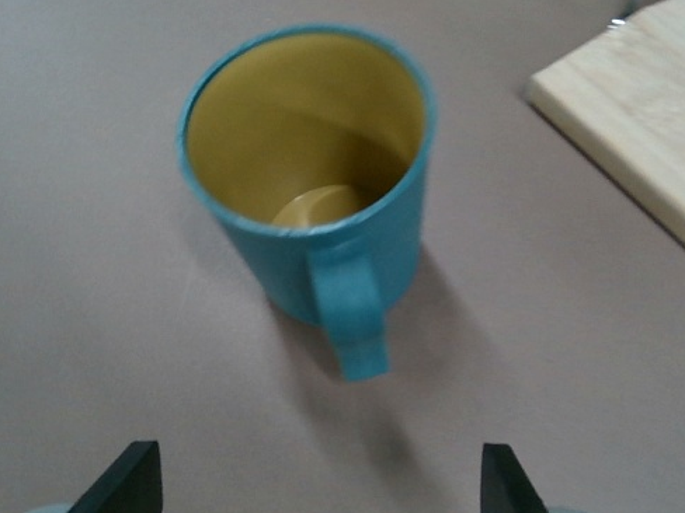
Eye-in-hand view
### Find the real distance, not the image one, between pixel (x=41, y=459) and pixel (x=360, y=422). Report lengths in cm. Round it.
Just about 14 cm.

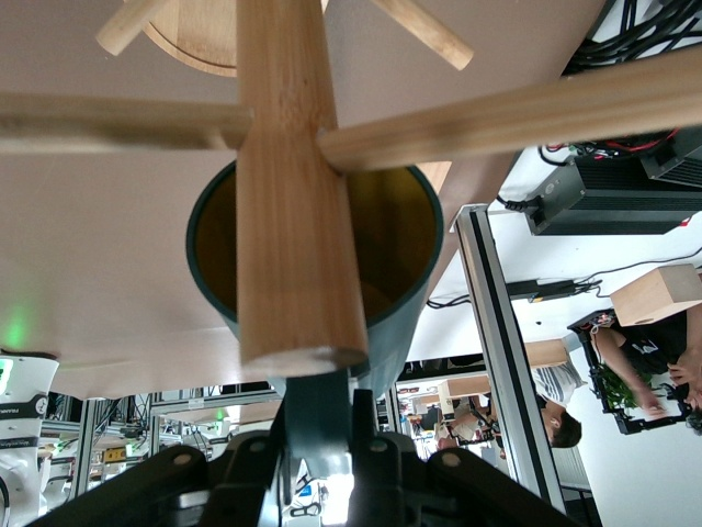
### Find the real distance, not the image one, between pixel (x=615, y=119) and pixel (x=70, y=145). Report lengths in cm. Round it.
Just about 9 cm.

